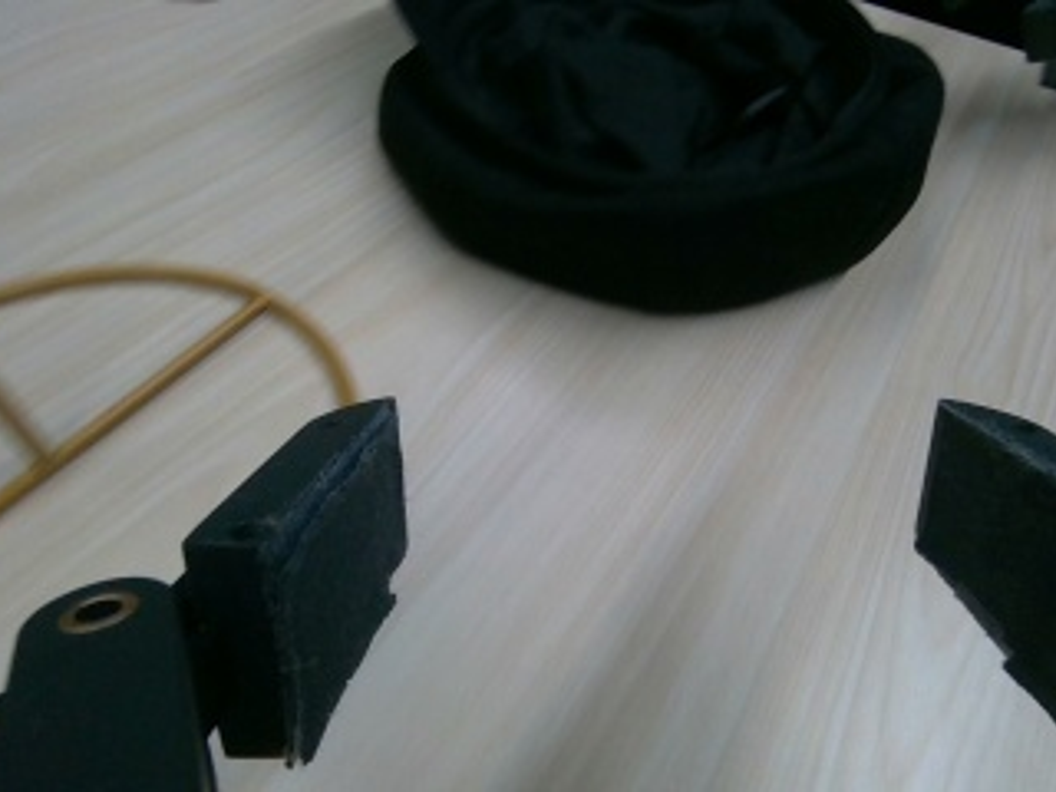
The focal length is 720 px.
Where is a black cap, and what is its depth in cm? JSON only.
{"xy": [678, 150], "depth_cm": 26.3}
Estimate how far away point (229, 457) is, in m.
0.205
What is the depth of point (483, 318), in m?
0.249
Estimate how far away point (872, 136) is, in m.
0.235
